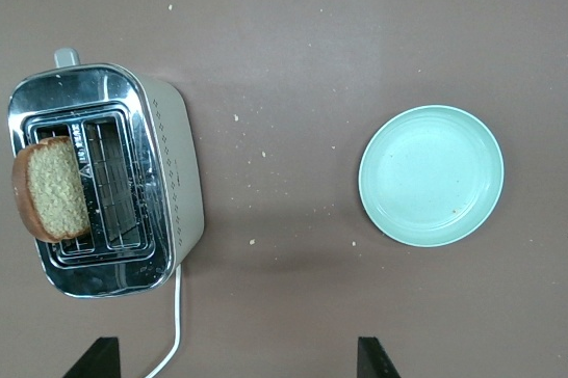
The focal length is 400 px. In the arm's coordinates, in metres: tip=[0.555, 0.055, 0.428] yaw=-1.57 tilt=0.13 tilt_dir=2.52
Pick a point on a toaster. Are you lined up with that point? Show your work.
Toaster: pixel (174, 178)
Where the gripper would land: (280, 179)
Gap right in the picture ≈ -0.114 m
Gap up in the picture ≈ 0.025 m
Picture right, in the arm's axes = (cos(yaw), sin(yaw)) = (cos(-1.57), sin(-1.57)) = (0.001, -1.000)
Picture up, in the arm's axes = (-sin(yaw), cos(yaw)) = (1.000, 0.001)
Move = gap right * picture right + gap up * picture up = -0.114 * (0.001, -1.000) + 0.025 * (1.000, 0.001) = (0.025, 0.114) m
Target = tip + move = (0.555, 0.055) + (0.025, 0.114) = (0.580, 0.169) m
Distance to move = sqrt(0.025^2 + 0.114^2) = 0.117 m
Lined up (within 0.02 m)? 0.117 >= 0.02, so no
